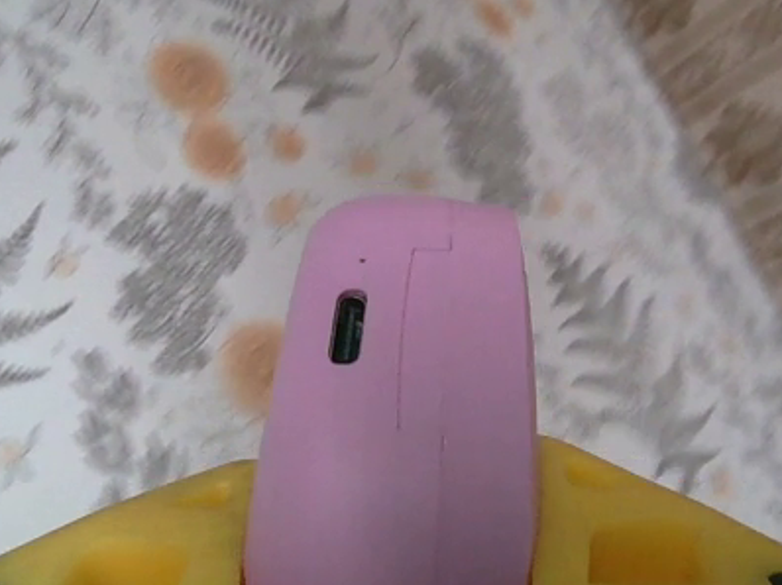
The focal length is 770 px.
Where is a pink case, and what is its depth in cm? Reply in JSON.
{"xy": [395, 483], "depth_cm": 6.6}
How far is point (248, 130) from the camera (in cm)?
37.8
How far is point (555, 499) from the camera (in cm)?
7.7
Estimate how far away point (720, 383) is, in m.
0.472
